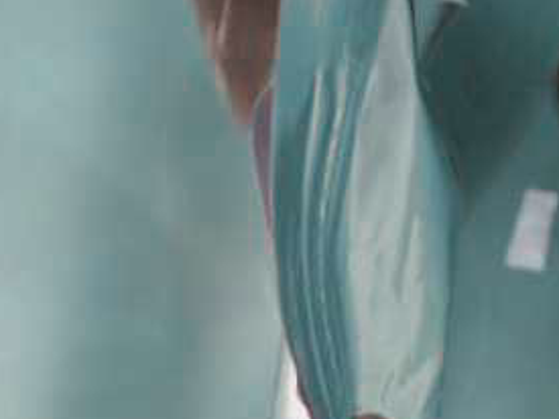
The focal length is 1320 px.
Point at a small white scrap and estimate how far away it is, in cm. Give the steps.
Location: (529, 247)
Endpoints: (524, 268), (540, 191)
Apparent size = √((540 − 524)² + (268 − 191)²) = 79 px
True size ≈ 1.8 cm
Distance = focal length × true size / apparent size = 1320 × 1.8 / 79 = 30.1 cm
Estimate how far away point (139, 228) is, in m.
0.29
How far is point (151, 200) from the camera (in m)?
0.28
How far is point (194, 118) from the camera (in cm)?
28.0
